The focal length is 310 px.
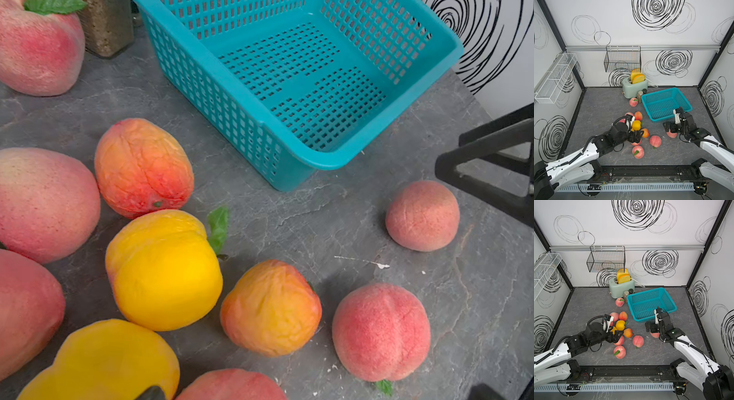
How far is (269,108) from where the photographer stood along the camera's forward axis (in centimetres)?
39.5

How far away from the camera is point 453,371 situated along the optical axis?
0.29 meters

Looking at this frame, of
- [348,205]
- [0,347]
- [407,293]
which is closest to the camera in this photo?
[0,347]

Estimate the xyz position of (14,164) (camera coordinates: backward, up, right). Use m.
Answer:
(-0.217, 0.019, -0.149)

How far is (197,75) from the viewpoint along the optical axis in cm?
30.3

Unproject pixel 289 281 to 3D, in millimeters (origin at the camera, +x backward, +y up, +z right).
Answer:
(-224, -56, 18)

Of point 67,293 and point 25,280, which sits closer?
point 25,280

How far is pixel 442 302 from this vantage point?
1.060 ft

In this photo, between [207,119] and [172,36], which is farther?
[207,119]

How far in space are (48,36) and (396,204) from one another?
0.33m

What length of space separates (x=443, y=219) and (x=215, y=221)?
0.23 m

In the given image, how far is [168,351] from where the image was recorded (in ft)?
0.66

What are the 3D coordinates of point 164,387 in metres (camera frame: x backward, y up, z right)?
(-0.185, -0.101, -0.057)

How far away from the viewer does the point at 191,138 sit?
1.140 ft

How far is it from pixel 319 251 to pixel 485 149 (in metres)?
0.18

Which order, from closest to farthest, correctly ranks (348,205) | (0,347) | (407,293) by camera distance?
(0,347)
(407,293)
(348,205)

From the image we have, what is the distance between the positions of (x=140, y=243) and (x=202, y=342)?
9.4cm

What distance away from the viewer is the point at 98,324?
19.6 cm

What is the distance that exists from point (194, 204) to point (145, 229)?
93 millimetres

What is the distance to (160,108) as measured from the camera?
1.165 feet

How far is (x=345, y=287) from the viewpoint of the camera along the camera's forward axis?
0.31 meters

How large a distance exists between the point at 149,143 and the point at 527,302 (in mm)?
464

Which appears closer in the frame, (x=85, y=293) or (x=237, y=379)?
(x=237, y=379)
